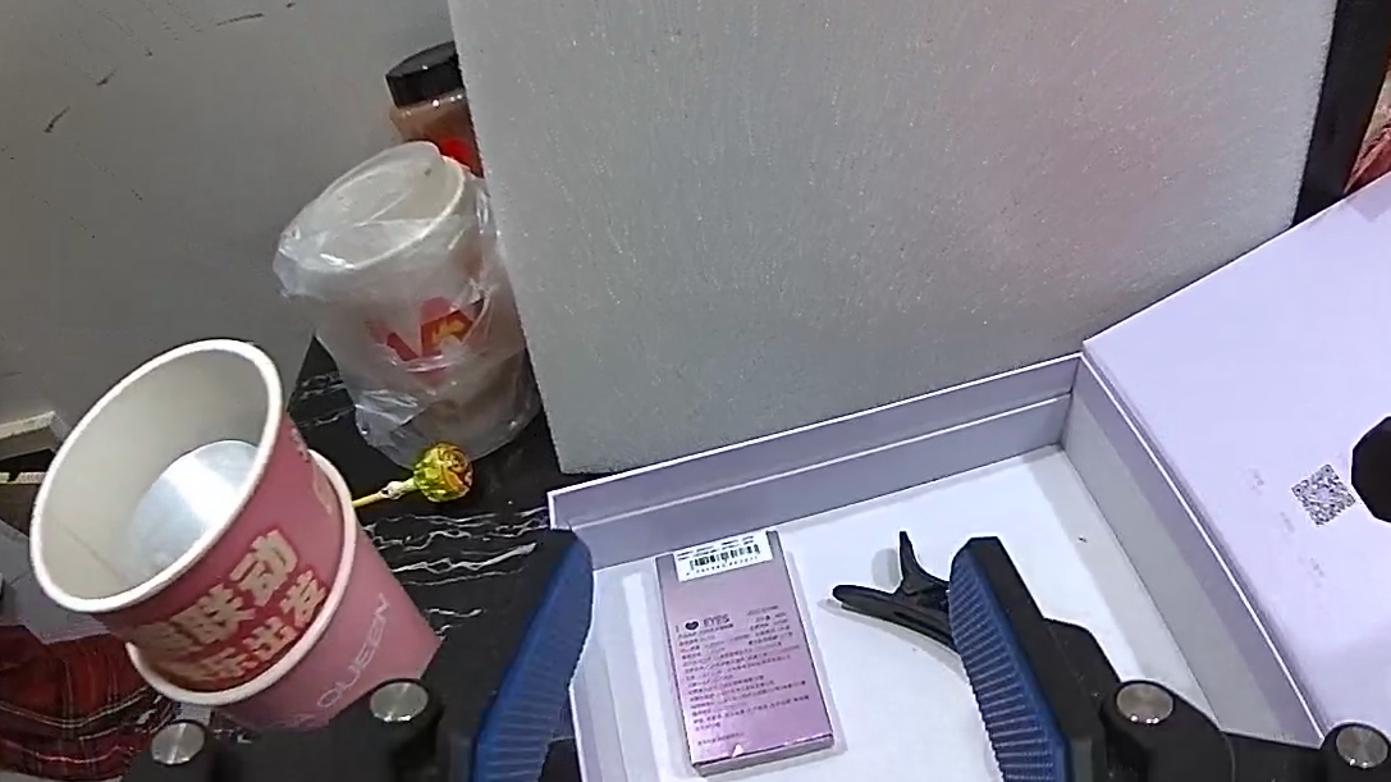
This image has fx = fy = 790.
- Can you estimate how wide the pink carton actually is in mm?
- 52 millimetres.
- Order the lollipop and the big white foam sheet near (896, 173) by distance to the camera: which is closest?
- The big white foam sheet.
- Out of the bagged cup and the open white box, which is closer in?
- The open white box.
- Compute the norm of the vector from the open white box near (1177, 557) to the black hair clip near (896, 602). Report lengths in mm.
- 107 millimetres.
